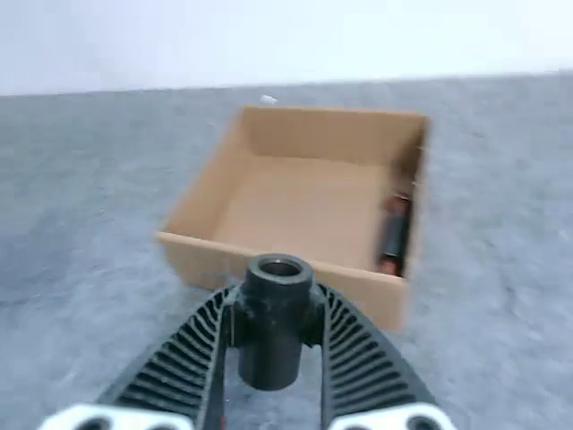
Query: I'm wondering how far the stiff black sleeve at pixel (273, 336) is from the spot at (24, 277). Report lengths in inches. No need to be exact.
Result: About 12 inches.
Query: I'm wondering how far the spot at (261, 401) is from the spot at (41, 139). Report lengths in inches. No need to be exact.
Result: About 17 inches.
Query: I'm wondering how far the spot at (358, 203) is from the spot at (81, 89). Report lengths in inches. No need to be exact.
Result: About 17 inches.
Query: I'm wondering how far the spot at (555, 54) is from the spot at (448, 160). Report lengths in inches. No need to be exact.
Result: About 7 inches.
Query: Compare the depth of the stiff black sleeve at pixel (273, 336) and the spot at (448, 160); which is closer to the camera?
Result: Closer: the stiff black sleeve at pixel (273, 336)
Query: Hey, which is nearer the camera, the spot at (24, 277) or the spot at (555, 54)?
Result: That would be the spot at (24, 277).
